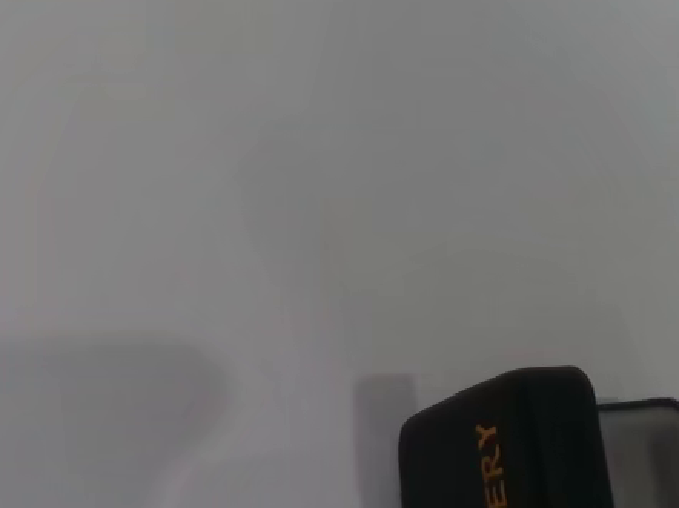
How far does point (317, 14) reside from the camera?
0.987 feet

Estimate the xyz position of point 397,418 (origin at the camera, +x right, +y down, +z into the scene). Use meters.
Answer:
(0.016, 0.044, 0.251)

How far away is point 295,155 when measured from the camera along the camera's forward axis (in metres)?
0.28

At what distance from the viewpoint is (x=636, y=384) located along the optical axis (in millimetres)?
262

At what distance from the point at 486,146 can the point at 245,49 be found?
81mm

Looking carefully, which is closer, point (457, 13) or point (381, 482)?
point (381, 482)

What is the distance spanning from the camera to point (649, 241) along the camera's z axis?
281 mm

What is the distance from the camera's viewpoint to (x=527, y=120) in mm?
292

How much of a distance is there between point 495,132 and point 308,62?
6.3 centimetres

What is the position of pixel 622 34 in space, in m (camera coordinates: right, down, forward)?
(0.092, -0.071, 0.304)

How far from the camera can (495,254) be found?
0.907 ft

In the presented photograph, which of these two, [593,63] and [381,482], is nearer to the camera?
[381,482]

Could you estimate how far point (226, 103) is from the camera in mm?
283

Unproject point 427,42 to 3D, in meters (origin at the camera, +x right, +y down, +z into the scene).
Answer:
(0.028, -0.068, 0.300)

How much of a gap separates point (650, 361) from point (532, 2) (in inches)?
4.83

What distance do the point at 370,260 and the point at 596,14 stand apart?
0.374 feet

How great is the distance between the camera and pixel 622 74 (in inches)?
11.79

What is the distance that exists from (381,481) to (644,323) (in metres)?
0.09

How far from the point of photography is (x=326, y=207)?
0.28 meters

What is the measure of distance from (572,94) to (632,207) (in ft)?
0.14
